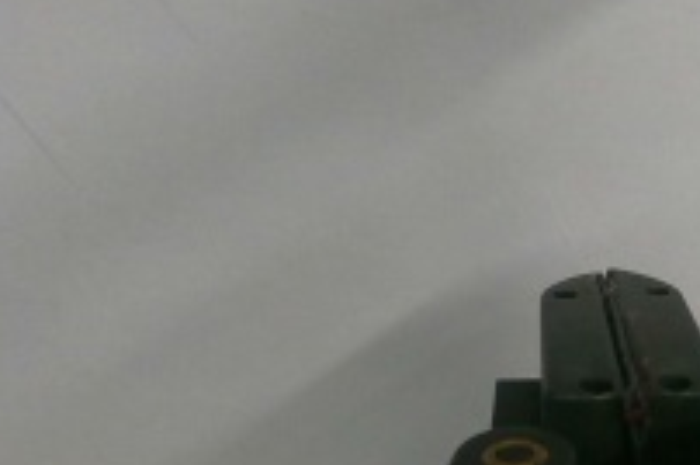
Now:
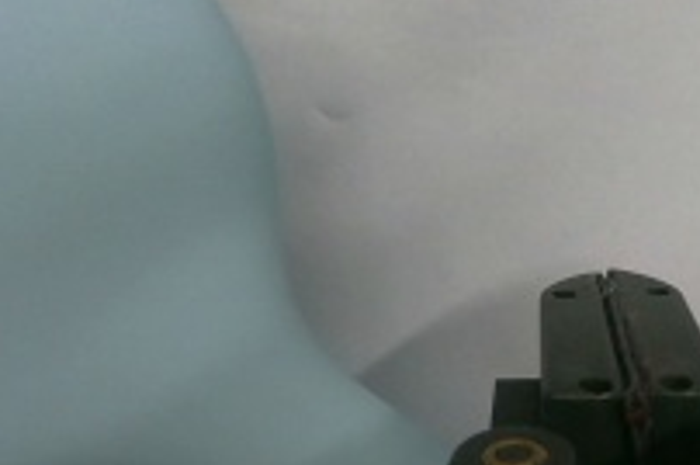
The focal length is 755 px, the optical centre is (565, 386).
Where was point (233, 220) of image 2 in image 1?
out of view
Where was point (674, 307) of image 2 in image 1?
on the gripper
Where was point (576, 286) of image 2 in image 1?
on the gripper
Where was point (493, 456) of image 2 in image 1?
on the gripper
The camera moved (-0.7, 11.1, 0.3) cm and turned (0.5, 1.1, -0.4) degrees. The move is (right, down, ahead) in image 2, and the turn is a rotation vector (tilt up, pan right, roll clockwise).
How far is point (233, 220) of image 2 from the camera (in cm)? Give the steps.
In image 1: out of view, so can't triangulate
Estimated depth ≈ 10.0 cm
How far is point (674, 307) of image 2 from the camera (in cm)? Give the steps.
In image 1: it moves with the camera, so can't triangulate
Estimated depth ≈ 9.8 cm
